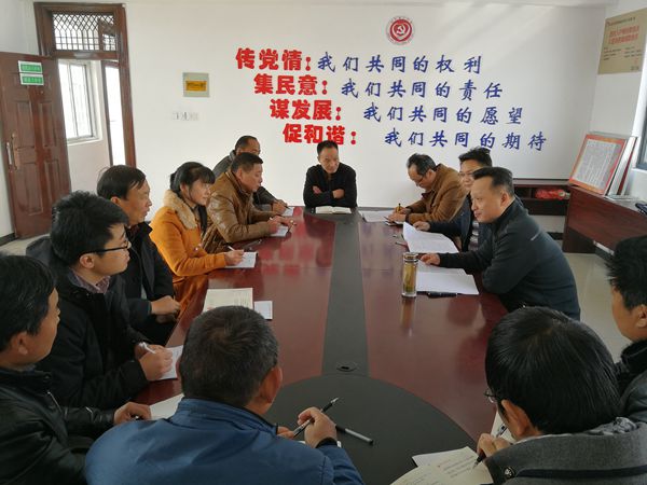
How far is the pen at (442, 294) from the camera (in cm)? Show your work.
Opposite edges: (424, 294), (457, 294)
True span across the line of sight ≈ 14.6 cm
Span in pixels = 457 − 424 = 33 px
Focal length ≈ 500 px
Depth = focal length × true span / span in pixels = 500 × 14.6 / 33 = 221.2 cm
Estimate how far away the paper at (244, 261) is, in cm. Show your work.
Opposite edges: (227, 266), (255, 266)
True span across the line of sight ≈ 15.0 cm
Span in pixels = 255 − 227 = 28 px
Depth = focal length × true span / span in pixels = 500 × 15.0 / 28 = 267.9 cm
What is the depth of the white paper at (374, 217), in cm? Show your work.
Opposite edges: (359, 213), (390, 213)
True span across the line of sight ≈ 22.8 cm
Span in pixels = 390 − 359 = 31 px
Depth = focal length × true span / span in pixels = 500 × 22.8 / 31 = 367.7 cm
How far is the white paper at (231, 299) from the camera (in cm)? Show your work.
Opposite edges: (204, 300), (253, 299)
True span across the line of sight ≈ 21.5 cm
Span in pixels = √((253 − 204)² + (300 − 299)²) = 49 px
Depth = focal length × true span / span in pixels = 500 × 21.5 / 49 = 219.4 cm
